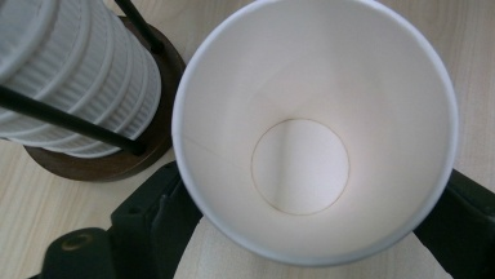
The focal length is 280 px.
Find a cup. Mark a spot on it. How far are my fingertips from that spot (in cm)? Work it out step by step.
Where the fingertips would meet: at (297, 173), depth ~ 11.4 cm
Cup: at (316, 113), depth ~ 14.5 cm
Ahead = object depth - fingertip depth = 14.5 - 11.4 = 3.1 cm
Right of the fingertips ~ 1.2 cm
Down from the fingertips ~ -2.9 cm
Distance = sqrt(ahead**2 + right**2 + down**2) = sqrt(3.1**2 + 1.2**2 + (-2.9)**2) = 4.4 cm
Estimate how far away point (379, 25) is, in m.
0.074
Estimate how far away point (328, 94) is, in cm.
11.8
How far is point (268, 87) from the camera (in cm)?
10.9
